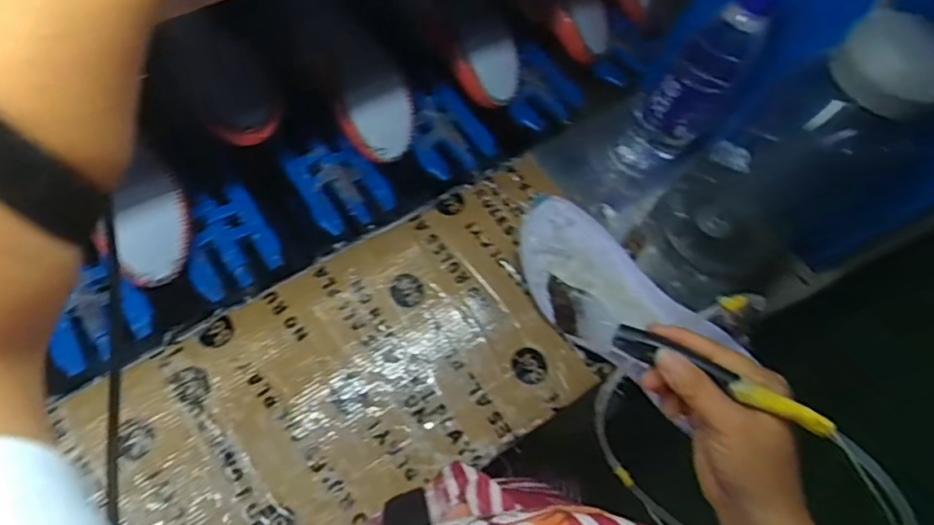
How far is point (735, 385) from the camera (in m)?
0.37
